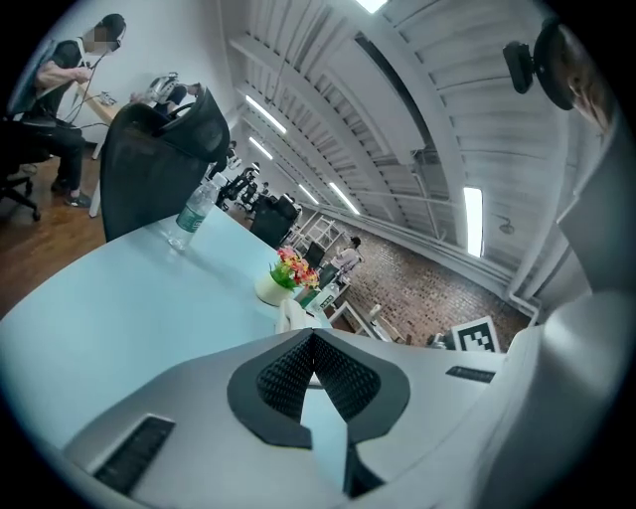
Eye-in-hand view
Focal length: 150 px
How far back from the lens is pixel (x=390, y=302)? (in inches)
The camera is 113.2 in from pixel (x=390, y=302).

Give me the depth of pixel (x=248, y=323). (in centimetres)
33.2 cm, roughly.

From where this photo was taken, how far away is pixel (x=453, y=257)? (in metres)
Looks like 2.112 m.

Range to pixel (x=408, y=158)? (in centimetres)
Roughly 156.1 cm.

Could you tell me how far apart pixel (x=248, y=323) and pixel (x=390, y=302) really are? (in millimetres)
3182 mm or so.

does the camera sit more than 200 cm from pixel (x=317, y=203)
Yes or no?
yes

